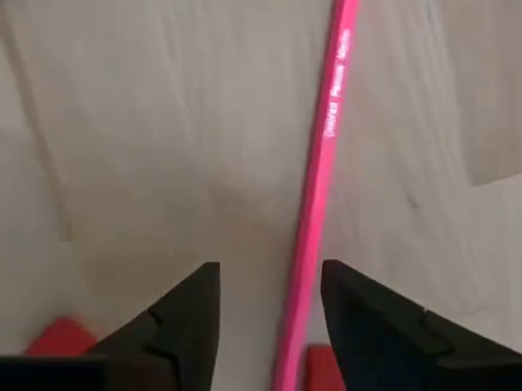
Operator: Which way does the thin pink stick near (311, 224) slide in the picture if it's pulled toward the red eraser near (65, 340), right or left?
A: right B: left
Robot: B
Operator: Pulling the red eraser near (65, 340) toward the side edge of the photo it's closest to: right or left?
A: left B: right
Robot: A
